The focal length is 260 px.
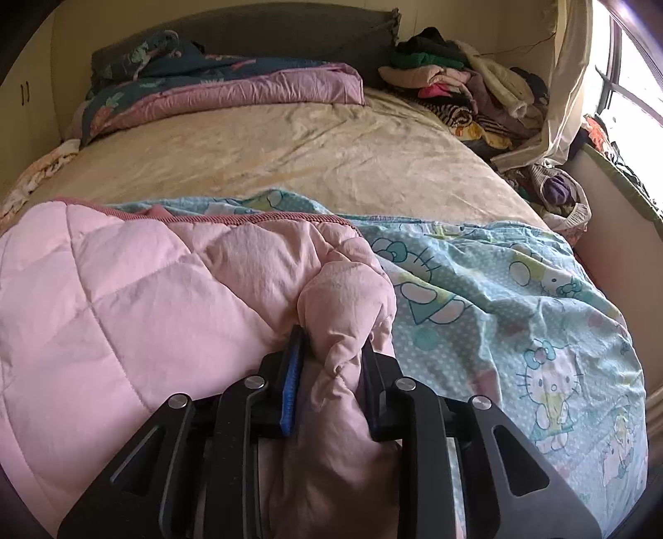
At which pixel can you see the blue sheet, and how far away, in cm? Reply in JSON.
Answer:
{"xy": [517, 290], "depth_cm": 20.4}

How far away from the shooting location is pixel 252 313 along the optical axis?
0.106m

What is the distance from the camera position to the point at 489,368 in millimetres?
150

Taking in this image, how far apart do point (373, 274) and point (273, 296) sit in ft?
0.146

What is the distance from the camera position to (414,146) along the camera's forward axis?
18.59 inches

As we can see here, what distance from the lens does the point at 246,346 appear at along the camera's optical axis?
9.5 centimetres

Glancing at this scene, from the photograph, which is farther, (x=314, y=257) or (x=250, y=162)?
(x=250, y=162)

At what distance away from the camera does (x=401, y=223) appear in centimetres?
25.0

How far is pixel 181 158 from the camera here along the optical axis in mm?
375

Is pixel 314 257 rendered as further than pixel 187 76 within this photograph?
No

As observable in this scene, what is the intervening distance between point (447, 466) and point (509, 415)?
0.149 metres

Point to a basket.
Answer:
(564, 194)

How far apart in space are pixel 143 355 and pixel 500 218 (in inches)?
16.59

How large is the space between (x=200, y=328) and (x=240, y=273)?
0.033 m

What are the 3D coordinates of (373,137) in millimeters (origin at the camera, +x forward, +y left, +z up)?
(482, -92, 285)

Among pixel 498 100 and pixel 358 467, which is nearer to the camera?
pixel 358 467

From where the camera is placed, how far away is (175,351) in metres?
0.080

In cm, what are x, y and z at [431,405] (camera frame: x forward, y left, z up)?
(6.1, -2.9, -3.8)

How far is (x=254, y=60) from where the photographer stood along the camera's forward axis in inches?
27.76
